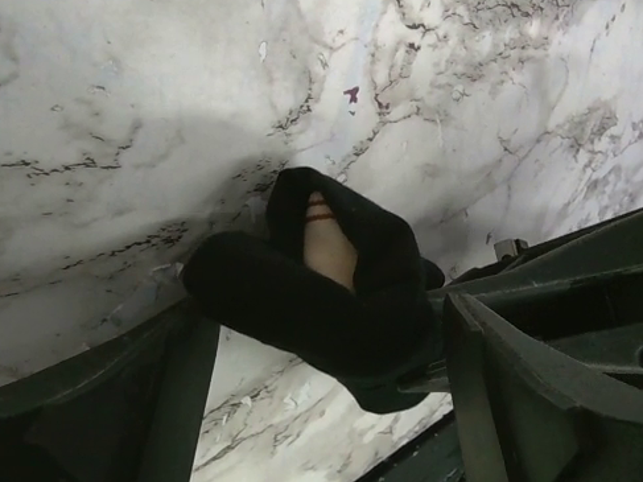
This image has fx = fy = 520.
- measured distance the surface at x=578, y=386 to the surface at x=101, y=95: 0.106 m
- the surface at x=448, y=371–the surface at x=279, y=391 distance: 0.081 m
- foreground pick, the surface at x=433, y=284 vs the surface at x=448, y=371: the surface at x=448, y=371
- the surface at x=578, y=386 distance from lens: 0.078 m
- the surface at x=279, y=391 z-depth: 0.202 m
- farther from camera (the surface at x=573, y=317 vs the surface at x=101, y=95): the surface at x=573, y=317
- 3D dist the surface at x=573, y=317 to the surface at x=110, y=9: 0.182 m
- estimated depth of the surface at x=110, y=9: 0.105 m
